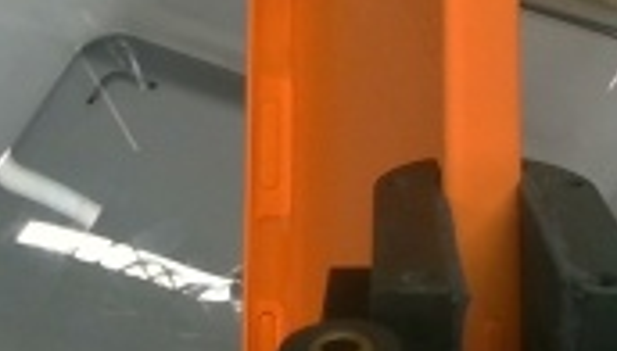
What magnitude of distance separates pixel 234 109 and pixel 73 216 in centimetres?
7.5

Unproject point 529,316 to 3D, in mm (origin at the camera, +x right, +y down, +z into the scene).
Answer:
(25, 16, 86)

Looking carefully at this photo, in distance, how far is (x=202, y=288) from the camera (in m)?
0.297

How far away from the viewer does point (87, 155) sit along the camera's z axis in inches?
12.80

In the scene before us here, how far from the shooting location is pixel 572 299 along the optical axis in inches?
2.80

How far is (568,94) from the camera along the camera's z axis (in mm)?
315

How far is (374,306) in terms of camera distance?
7.4 centimetres

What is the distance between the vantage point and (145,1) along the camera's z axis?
0.355 meters

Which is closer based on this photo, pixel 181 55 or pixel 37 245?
pixel 37 245

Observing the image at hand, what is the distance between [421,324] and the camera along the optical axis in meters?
0.073

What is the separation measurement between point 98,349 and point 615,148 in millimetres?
211

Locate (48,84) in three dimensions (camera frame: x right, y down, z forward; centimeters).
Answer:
(-10.6, -3.8, 34.2)

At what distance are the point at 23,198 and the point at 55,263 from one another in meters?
0.031

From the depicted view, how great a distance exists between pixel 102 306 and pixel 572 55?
21.3 centimetres

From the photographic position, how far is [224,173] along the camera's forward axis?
31.6cm

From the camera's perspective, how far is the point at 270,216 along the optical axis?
8.13 inches

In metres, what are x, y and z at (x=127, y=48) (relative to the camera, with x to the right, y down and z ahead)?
(-0.075, -0.054, 0.345)

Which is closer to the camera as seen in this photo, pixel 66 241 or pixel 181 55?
pixel 66 241
